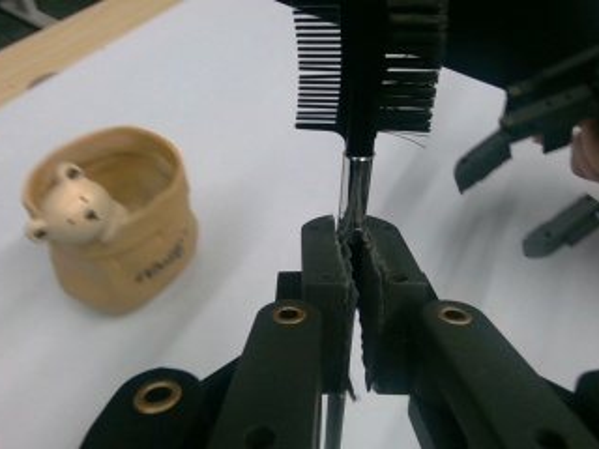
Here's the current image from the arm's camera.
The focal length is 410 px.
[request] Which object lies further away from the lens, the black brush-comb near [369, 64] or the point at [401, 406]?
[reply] the point at [401, 406]
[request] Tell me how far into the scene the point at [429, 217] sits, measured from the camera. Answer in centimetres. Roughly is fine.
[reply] roughly 32 centimeters
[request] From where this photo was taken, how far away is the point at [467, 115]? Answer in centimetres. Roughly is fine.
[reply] roughly 41 centimeters
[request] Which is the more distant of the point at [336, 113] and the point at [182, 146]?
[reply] the point at [182, 146]
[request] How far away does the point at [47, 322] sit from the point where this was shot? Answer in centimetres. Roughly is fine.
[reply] roughly 24 centimeters
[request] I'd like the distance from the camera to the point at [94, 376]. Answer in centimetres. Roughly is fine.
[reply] roughly 23 centimeters
